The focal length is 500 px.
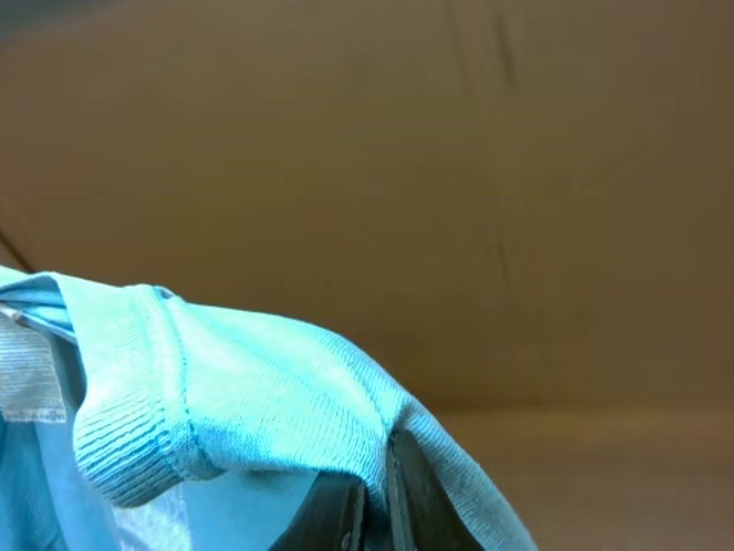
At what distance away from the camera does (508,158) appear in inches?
23.87

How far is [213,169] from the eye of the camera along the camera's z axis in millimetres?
733

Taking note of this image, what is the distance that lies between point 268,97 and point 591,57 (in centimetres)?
38.9

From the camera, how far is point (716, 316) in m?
0.643

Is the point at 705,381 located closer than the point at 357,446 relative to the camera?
No

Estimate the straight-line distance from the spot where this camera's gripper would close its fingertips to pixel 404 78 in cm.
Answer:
56.3

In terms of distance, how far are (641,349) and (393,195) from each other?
0.421 metres

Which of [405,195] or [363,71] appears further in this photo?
[405,195]

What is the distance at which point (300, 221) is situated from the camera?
29.15 inches

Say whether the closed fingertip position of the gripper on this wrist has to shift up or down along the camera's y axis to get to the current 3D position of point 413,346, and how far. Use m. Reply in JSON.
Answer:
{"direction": "down", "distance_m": 0.083}

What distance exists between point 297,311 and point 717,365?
0.637 meters

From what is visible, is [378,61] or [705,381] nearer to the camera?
[378,61]

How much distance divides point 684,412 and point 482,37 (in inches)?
24.01

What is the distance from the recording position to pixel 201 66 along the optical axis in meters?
0.649

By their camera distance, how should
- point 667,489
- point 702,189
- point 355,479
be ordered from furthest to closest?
1. point 667,489
2. point 702,189
3. point 355,479

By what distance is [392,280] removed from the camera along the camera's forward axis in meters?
0.758

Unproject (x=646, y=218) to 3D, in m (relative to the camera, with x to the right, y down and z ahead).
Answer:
(0.343, -0.071, 0.599)

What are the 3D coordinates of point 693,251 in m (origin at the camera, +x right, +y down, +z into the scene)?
(0.407, -0.030, 0.604)

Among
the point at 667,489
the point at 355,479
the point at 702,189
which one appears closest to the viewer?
the point at 355,479

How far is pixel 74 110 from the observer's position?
74.5 cm

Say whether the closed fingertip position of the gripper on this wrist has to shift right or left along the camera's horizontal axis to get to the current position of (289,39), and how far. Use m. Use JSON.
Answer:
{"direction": "left", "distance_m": 0.095}

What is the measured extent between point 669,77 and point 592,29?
9.6 cm

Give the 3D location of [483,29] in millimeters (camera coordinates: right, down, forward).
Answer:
(128, -269, 538)

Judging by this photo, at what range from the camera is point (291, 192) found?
717 mm

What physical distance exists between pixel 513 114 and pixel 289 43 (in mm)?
281

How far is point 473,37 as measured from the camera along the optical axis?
1.785ft

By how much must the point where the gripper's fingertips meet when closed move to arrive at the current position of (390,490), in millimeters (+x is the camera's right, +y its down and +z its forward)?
(1, -4, -25)
